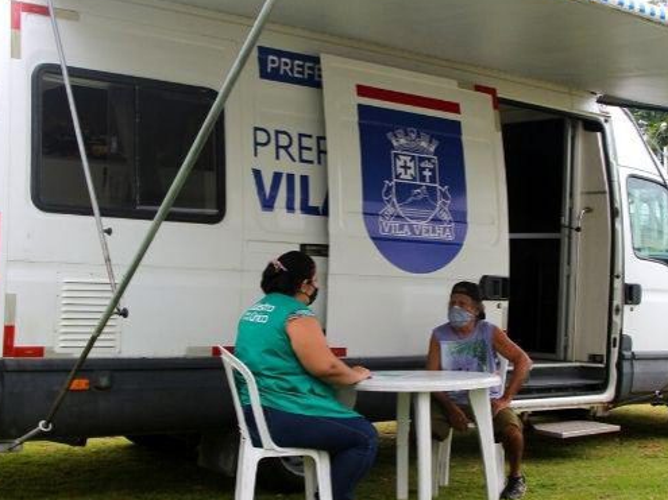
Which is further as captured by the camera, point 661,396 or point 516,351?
point 661,396

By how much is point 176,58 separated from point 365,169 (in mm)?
1233

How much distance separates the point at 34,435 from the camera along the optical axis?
495 centimetres

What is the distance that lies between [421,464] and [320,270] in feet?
4.33

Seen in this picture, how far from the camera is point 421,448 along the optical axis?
5102 mm

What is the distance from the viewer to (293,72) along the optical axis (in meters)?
5.93

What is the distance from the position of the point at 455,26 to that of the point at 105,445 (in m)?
3.82

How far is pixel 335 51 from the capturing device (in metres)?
6.13

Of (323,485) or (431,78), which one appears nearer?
(323,485)

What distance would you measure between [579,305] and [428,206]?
1972 millimetres

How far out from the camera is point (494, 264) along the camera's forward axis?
6.71m

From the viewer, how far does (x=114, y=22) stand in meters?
5.30

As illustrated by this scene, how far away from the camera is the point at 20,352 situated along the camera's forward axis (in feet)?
16.3

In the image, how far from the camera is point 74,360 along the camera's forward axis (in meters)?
5.07

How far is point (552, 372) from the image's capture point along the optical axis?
7459 millimetres

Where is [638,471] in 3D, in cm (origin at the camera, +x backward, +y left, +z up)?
(-696, -197, -143)

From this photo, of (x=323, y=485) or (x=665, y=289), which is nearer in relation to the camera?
(x=323, y=485)

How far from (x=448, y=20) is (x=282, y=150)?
111 cm

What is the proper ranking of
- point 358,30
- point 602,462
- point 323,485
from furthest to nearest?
point 602,462 > point 358,30 > point 323,485

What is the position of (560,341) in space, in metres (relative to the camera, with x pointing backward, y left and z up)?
(-7.87, -1.65, -0.67)

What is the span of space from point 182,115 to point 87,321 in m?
1.16

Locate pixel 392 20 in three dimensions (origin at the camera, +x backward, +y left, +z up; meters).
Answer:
(-5.69, -0.30, 1.20)

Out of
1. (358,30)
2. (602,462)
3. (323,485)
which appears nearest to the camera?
(323,485)
